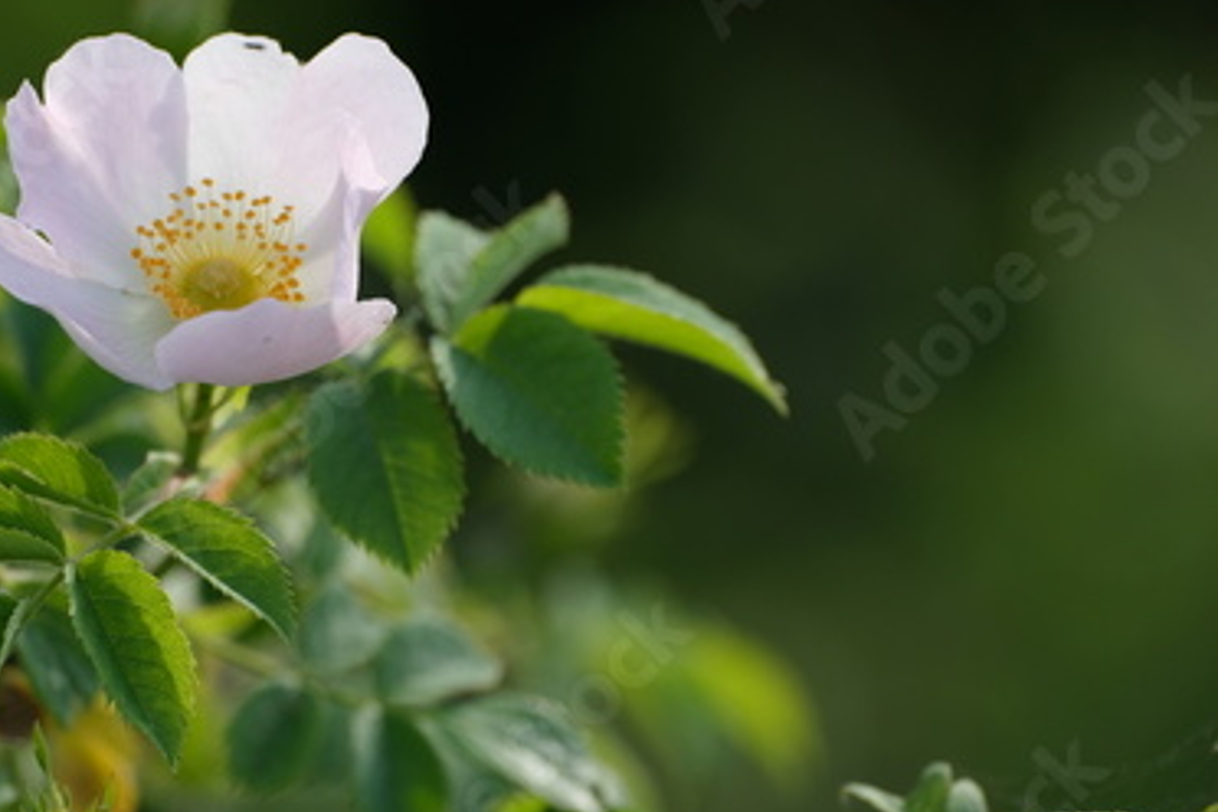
width of the flower center in millimetres? 17 millimetres
What length does the small green leaflet at (653, 319) have in millimetres? 26 millimetres
